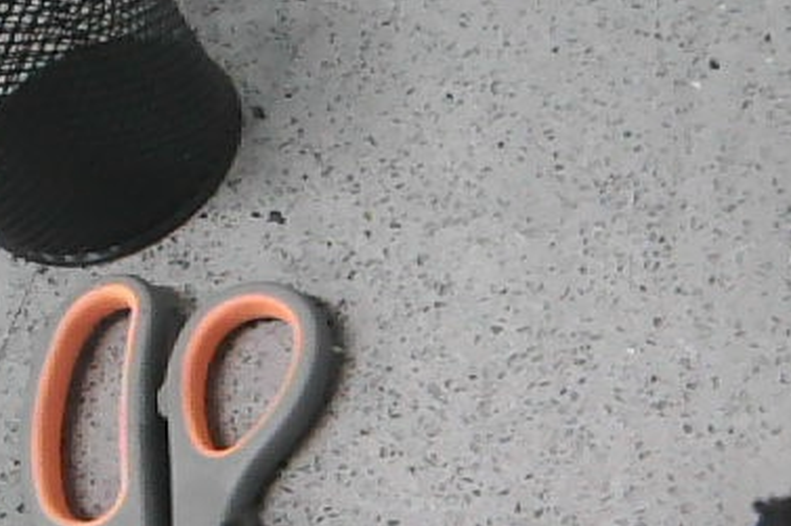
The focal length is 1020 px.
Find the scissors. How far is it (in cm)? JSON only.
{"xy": [185, 480], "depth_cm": 24.0}
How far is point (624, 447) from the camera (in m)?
0.238
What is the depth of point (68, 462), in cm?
25.9
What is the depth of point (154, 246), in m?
0.288
